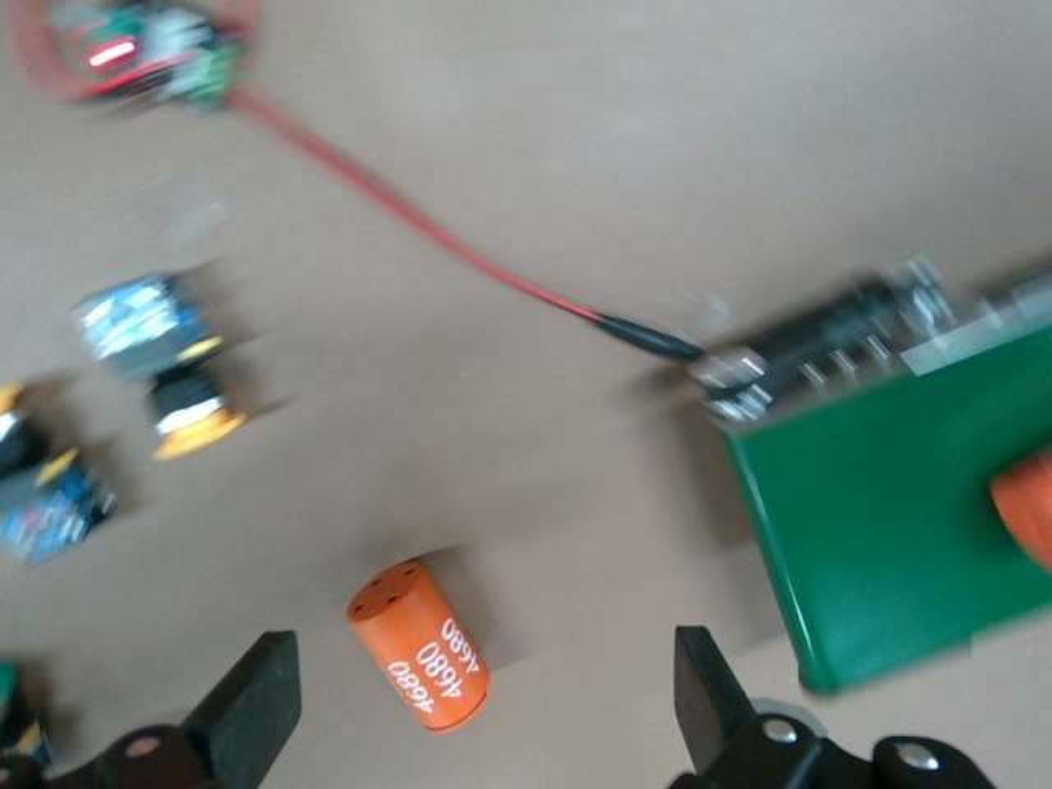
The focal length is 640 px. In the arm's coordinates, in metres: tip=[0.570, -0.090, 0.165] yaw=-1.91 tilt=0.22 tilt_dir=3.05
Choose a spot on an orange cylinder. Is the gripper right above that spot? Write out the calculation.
Orange cylinder: at (400, 615)
Going straight down, the gripper lands at: (492, 422)
Gap right in the picture ≈ -0.048 m
Gap up in the picture ≈ -0.085 m
Picture right, in the arm's axes = (cos(yaw), sin(yaw)) = (cos(-1.91), sin(-1.91)) = (-0.333, -0.943)
Picture up, in the arm's axes = (-sin(yaw), cos(yaw)) = (0.943, -0.333)
Move = gap right · picture right + gap up · picture up = -0.048 · (-0.333, -0.943) + (-0.085) · (0.943, -0.333) = (-0.064, 0.074) m
Goal = tip + move = (0.570, -0.090) + (-0.064, 0.074) = (0.506, -0.016) m
Length of the move = √((-0.064)² + 0.074²) = 0.098 m
Lined up (within 0.02 m)? 0.098 ≥ 0.02, so no
